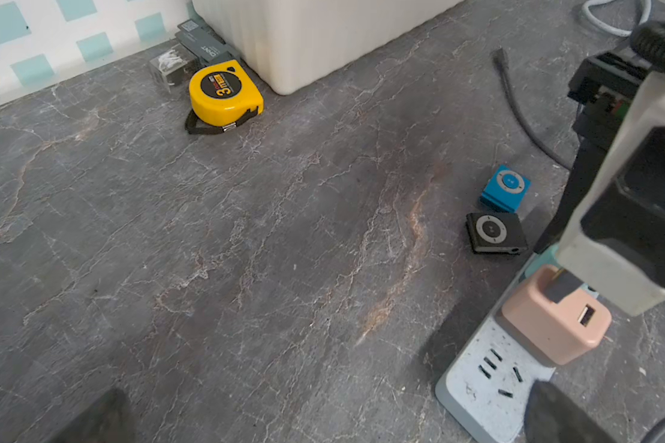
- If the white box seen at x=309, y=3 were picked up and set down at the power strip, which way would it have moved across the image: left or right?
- right
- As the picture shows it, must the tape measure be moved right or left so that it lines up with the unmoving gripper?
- right
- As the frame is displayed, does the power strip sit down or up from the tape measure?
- down
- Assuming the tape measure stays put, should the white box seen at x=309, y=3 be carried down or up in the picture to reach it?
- down
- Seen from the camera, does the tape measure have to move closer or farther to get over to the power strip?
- closer
